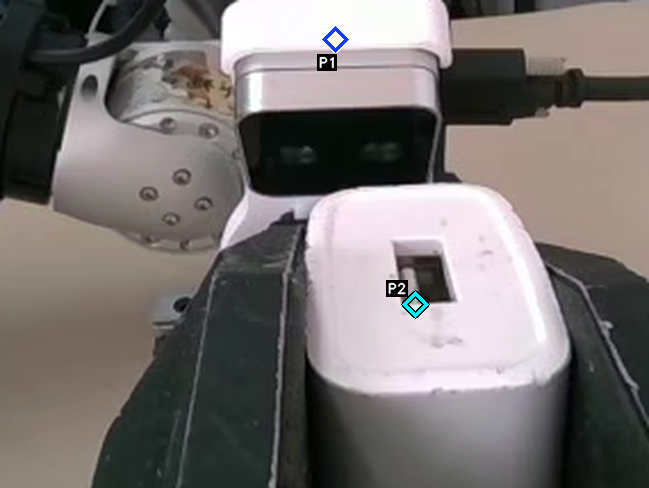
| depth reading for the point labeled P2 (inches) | 3 |
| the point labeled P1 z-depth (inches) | 7 |
